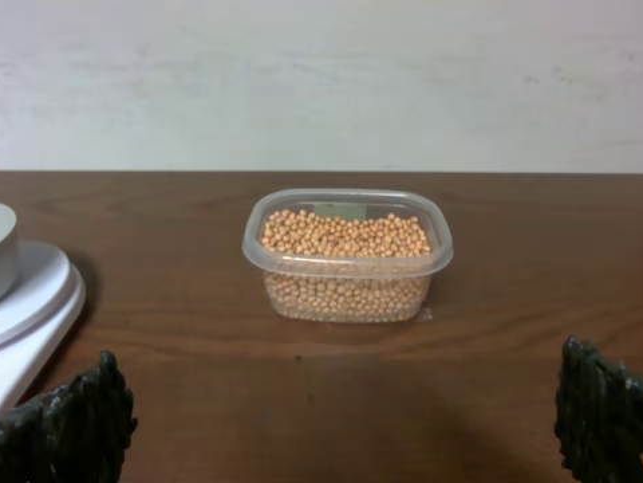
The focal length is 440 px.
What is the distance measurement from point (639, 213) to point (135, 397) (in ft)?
1.912

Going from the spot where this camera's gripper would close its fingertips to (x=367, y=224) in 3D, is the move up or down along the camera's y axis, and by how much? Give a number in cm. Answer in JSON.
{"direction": "up", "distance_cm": 4.9}

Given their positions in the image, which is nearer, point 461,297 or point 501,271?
point 461,297

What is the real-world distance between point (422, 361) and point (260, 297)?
0.149 meters

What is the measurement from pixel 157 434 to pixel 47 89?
49.5 cm

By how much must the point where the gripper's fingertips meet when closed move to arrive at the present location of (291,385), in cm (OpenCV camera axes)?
(-2.3, 6.6, 20.8)

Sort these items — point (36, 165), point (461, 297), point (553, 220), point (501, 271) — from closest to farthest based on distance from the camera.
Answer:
point (461, 297) < point (501, 271) < point (553, 220) < point (36, 165)

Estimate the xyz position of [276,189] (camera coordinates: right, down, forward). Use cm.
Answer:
(-5.8, -6.7, 57.1)

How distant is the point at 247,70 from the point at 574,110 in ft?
1.452

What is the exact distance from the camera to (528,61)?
54.9 cm

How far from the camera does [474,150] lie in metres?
0.611

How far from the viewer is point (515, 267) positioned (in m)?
0.424

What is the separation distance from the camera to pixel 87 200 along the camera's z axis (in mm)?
545

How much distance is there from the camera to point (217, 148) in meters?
0.605

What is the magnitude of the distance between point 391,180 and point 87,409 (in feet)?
1.794

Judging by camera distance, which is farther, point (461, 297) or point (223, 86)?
point (223, 86)

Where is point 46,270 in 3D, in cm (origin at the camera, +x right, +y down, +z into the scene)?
(-22.0, 2.3, 35.1)

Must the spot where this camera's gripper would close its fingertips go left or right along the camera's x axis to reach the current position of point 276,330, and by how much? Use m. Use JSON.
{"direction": "left", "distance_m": 0.038}

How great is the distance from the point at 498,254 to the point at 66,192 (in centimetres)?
53.1

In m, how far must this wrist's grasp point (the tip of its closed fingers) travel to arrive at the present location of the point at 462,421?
0.220

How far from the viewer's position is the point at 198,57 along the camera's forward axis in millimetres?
543

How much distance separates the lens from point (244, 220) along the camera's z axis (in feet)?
1.639

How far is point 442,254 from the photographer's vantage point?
0.315 meters

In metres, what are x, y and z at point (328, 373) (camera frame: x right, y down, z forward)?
(0.006, 0.095, 0.312)

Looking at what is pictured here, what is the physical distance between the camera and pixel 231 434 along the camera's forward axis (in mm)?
272

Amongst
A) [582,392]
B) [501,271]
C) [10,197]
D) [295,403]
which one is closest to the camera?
[582,392]

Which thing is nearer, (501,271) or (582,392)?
(582,392)
